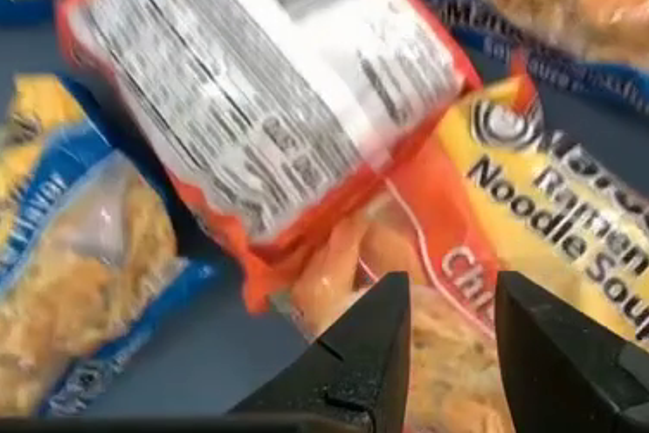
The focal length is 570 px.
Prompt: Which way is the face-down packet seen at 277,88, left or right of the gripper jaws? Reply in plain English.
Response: In the photo, the face-down packet seen at 277,88 is found to the left of the gripper.

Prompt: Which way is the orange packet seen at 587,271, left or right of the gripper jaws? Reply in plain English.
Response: In the photo, the orange packet seen at 587,271 is found to the right of the gripper.

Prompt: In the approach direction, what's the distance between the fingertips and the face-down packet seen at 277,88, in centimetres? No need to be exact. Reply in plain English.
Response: The remaining forward travel before the fingers are even with the face-down packet seen at 277,88 is 9 cm.

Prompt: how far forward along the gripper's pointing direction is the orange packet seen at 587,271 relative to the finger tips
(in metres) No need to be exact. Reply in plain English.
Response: The gripper's remaining advance to be level with the orange packet seen at 587,271 is 0.04 m.

